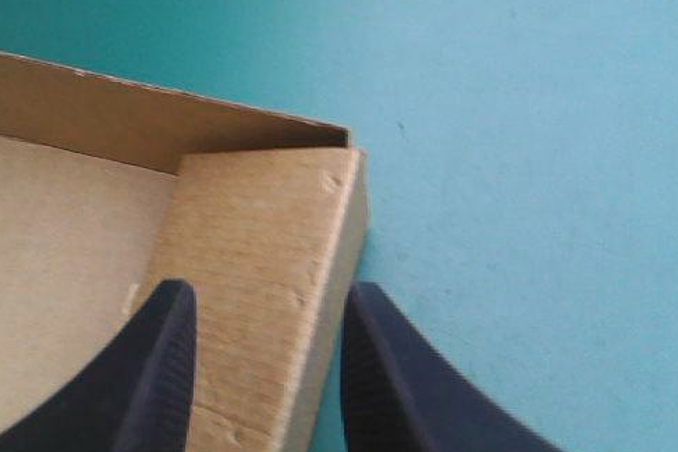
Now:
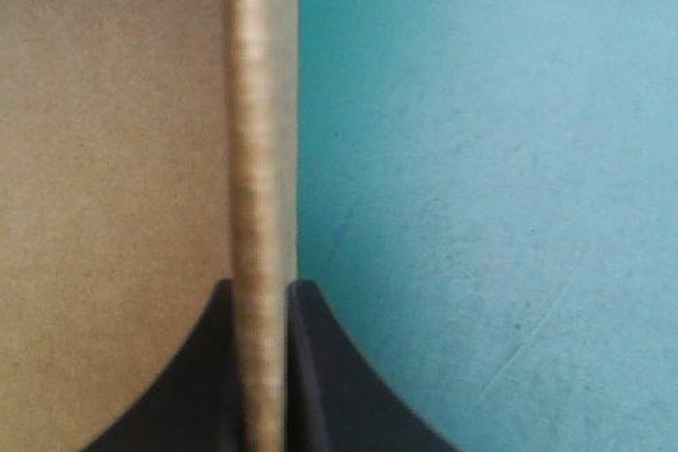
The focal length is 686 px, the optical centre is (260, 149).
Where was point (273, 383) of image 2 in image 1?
moved
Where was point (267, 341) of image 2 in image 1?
moved
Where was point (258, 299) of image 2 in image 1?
moved
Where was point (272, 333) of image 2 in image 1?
moved
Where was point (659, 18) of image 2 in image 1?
[327, 24]
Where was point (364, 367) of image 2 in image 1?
on the gripper
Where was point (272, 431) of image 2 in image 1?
moved
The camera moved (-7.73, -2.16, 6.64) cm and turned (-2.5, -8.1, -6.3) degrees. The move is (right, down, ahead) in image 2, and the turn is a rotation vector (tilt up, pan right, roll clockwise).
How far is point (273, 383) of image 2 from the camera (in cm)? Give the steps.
In image 1: it moved, so can't triangulate
Estimated depth: about 8.9 cm
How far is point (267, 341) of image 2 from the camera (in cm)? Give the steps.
In image 1: it moved, so can't triangulate
Estimated depth: about 8.8 cm
